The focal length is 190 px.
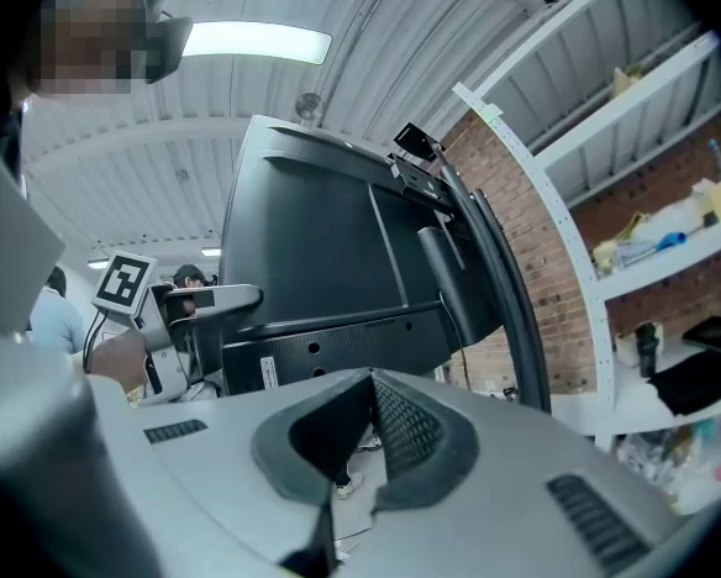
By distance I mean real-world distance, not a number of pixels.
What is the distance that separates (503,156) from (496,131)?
74.1 cm

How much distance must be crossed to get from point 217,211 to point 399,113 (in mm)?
2506

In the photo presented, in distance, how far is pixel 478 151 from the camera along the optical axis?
1.055 metres

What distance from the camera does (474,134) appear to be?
1.036 meters

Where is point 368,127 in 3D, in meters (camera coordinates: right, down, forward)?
(0.063, -1.579, 1.480)

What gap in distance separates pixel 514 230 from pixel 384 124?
154.4cm

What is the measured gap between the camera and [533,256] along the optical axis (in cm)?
87.0

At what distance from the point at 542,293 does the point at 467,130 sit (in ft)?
4.444

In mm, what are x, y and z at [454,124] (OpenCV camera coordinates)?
(795, -1410, 1158)

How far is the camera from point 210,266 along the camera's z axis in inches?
125.19

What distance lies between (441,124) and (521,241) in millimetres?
1179

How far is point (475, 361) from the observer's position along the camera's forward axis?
1.300 meters

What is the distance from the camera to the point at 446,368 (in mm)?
1576

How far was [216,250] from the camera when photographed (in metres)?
2.299

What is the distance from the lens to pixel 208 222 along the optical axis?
2215 mm

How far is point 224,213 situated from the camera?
2.147 meters

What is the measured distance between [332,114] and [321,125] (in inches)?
6.01

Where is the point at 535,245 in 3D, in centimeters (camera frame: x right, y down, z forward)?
(105.5, -25.8, 85.4)
